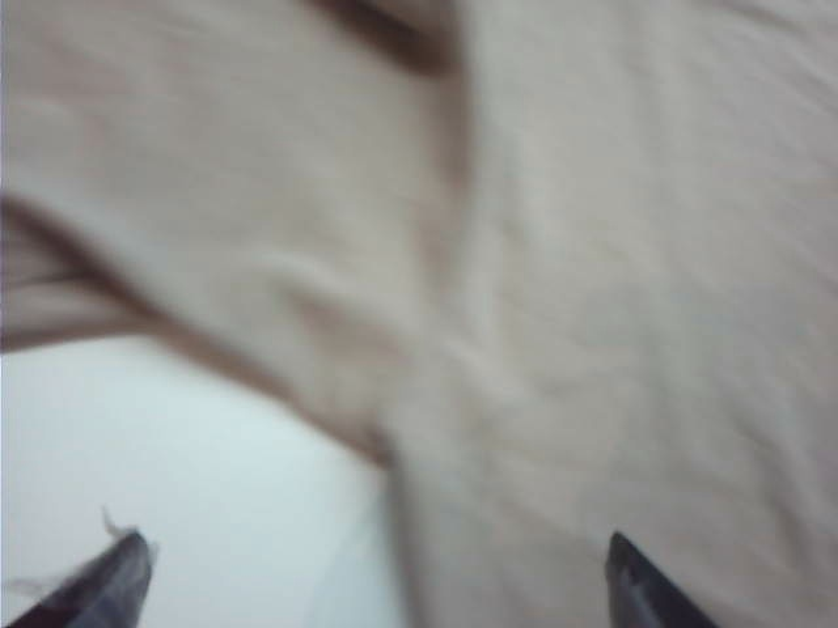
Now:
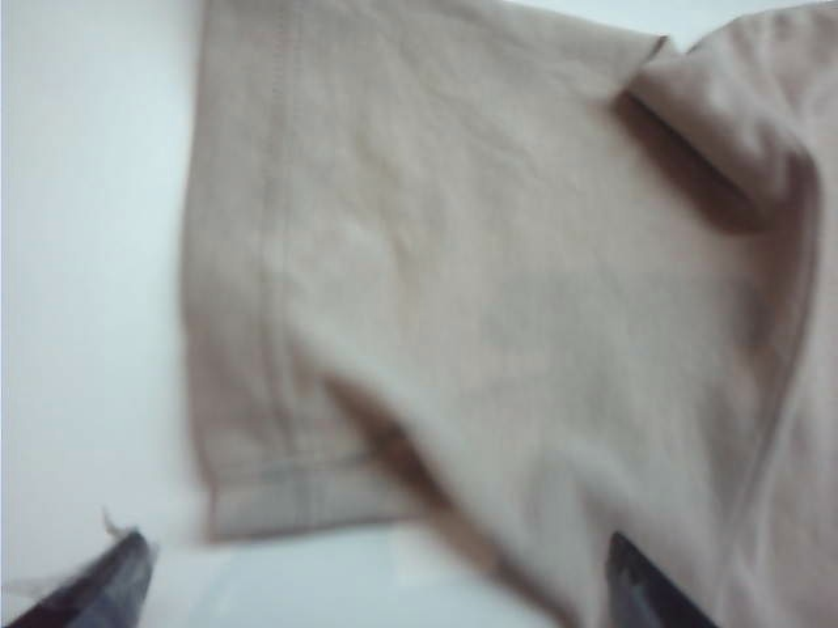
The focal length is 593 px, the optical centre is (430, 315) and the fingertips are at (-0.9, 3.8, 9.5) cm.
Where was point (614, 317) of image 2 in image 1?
[326, 165]
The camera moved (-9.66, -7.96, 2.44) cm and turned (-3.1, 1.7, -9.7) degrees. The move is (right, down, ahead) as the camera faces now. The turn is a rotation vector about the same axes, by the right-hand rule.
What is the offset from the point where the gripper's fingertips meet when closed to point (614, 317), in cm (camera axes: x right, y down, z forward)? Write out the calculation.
In image 1: (326, 165)
Lens distortion: small
Without the rotation = (326, 165) rotated by (3.1, -1.7, 9.7) degrees = (336, 112)
Disparity in x = 336 - 614 = -278 px
Pixels from centre = 336 - 430 = -94 px
Depth = (focal length × move right - pixels from centre × move ahead) / disparity = (593 × (-9.66) - (-94) × 2.44) / (-278) = (-5728.38 - (-229.36)) / (-278) = -5499.02 / (-278) = 19.8 cm
Right of the camera = (x - centre x) × depth / focal length = (614 - 430) × 19.8 / 593 = 6.1 cm
Down from the camera = (y - centre y) × depth / focal length = (317 - 315) × 19.8 / 593 = 0.1 cm
From the fingertips = (right, down, depth) - fingertips = (6.1, 0.1, 19.8) - (-0.9, 3.8, 9.5) = (7.0, -3.7, 10.3) cm
Would closing now pinch that exact spot? no
